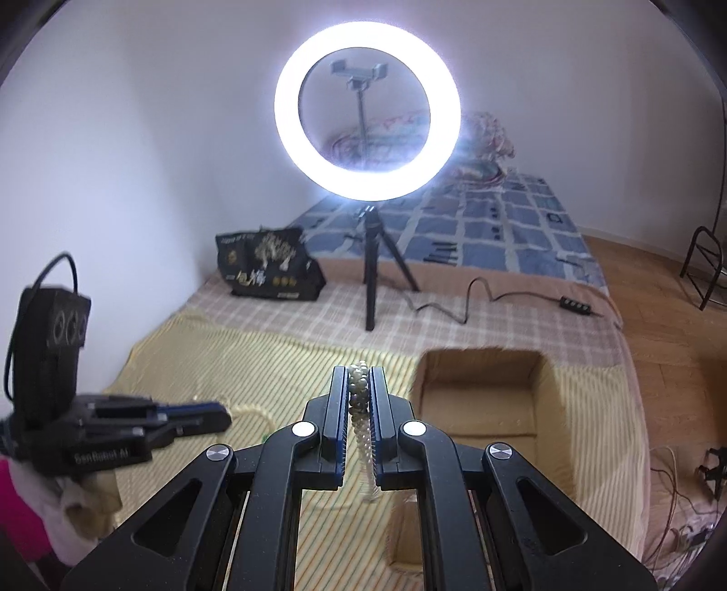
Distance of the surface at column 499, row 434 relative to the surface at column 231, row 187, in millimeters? Approximately 848 millimeters.
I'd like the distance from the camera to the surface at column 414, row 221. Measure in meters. Close to 0.828 meters.
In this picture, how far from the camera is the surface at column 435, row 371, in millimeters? The surface at column 435, row 371 sits about 349 millimeters away.
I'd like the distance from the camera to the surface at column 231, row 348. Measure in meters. It's about 0.476 meters away.
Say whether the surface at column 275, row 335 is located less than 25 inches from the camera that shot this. Yes.
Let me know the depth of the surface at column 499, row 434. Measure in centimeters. Maybe 27.9 centimeters.
